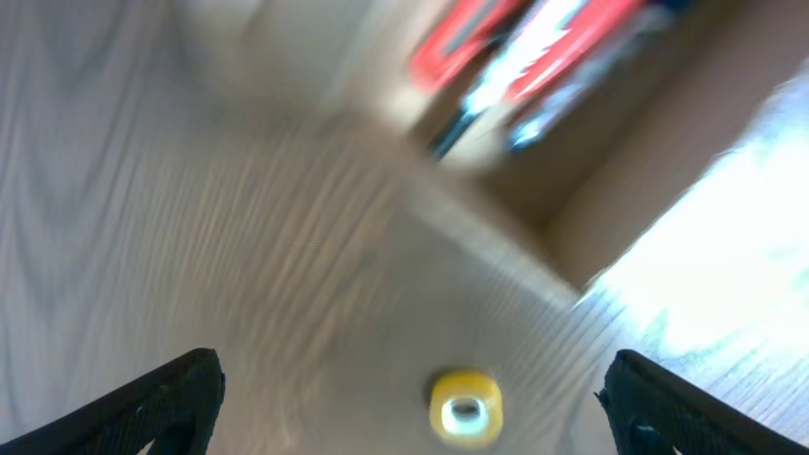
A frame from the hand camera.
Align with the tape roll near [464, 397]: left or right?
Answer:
That's right.
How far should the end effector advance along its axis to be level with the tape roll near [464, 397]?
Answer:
0.150m more.
